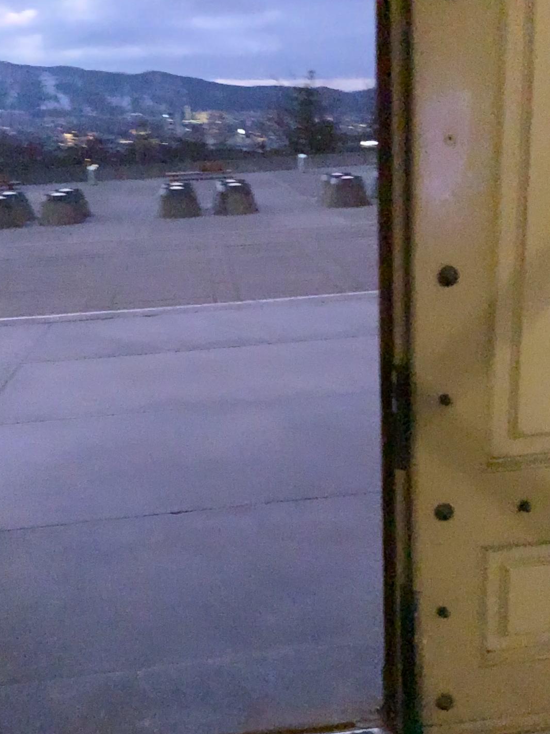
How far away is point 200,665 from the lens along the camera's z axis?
7.77ft

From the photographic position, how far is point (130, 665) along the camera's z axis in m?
2.39

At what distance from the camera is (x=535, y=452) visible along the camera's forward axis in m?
1.78

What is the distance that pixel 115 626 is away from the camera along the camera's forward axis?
2601 mm

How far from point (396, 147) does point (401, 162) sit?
34 millimetres

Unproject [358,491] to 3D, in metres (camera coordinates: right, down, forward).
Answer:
(0.36, 0.53, 3.48)

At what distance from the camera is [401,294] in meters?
1.67

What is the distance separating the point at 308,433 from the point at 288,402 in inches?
19.8

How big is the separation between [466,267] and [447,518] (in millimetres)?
556

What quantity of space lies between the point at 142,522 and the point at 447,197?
2.18 meters

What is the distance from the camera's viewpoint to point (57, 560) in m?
3.06

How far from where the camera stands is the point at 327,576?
111 inches

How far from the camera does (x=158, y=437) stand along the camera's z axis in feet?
14.1

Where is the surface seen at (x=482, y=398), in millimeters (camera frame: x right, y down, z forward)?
(441, 68, 1734)

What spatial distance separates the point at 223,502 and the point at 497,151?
2219 millimetres

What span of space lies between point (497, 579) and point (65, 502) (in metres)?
2.23

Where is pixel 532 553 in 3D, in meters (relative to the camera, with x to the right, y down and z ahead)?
(0.59, 0.43, 1.86)

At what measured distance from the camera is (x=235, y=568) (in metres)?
2.93
